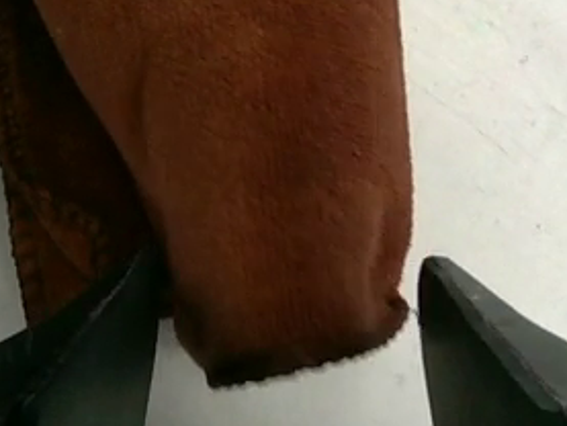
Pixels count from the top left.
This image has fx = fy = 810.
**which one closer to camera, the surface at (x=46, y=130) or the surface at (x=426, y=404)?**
The surface at (x=46, y=130)

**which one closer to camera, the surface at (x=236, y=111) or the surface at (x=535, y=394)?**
The surface at (x=535, y=394)

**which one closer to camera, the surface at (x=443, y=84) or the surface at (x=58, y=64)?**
The surface at (x=58, y=64)

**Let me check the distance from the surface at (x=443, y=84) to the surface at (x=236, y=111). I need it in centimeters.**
Approximately 10.3 cm

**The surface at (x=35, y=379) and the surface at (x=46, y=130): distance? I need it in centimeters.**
Approximately 9.3 cm

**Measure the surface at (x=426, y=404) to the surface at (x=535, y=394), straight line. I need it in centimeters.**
Approximately 14.8 cm

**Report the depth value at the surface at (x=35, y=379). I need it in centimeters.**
Approximately 8.9 cm

